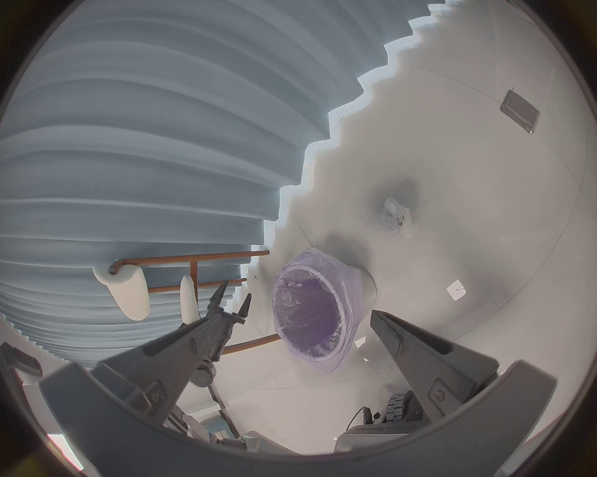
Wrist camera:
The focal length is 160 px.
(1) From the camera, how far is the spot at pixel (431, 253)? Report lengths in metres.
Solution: 0.359 m
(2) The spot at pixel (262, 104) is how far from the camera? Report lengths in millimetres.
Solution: 401 mm
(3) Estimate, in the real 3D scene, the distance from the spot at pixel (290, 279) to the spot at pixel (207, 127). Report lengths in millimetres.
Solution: 499 mm
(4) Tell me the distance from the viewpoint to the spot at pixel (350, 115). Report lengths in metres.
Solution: 0.542 m
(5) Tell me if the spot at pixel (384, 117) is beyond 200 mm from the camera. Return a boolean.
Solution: true
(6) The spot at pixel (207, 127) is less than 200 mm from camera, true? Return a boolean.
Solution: false
